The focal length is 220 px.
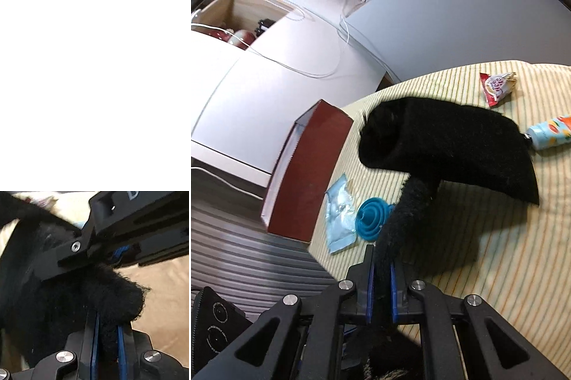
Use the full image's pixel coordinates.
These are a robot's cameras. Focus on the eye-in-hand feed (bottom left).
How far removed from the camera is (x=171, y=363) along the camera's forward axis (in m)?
0.077

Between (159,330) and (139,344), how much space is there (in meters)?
0.135

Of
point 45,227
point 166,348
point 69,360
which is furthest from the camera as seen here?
point 166,348

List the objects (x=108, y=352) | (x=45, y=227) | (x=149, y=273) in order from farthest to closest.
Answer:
(x=149, y=273) > (x=45, y=227) > (x=108, y=352)

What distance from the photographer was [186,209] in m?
0.072

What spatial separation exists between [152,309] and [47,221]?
0.482 ft

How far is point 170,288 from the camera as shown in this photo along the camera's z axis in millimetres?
269

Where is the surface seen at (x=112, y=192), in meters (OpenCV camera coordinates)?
(0.007, -0.036, 0.079)

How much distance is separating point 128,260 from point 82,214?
0.867 feet

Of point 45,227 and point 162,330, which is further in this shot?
point 162,330

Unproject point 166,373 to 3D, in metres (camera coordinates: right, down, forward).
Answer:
(0.025, 0.033, 0.071)

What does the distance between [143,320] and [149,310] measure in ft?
0.062

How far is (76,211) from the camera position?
0.368m

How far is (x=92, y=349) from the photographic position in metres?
0.092

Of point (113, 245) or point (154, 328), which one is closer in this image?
point (113, 245)

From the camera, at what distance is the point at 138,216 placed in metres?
0.075

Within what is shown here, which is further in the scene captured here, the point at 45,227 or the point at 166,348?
the point at 166,348

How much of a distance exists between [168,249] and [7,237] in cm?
24.3

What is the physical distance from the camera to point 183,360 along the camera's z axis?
19.4 cm

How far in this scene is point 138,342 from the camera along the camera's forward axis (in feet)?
0.316

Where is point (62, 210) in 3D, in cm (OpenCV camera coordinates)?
(-5.8, -13.1, 36.2)

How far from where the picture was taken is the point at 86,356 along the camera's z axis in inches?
3.43

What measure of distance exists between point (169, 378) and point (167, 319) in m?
0.173
